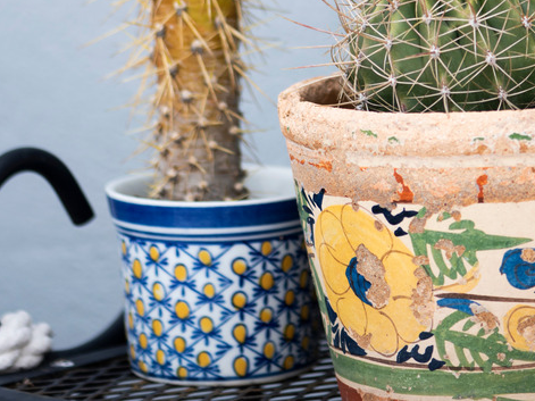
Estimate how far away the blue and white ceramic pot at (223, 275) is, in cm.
88.2
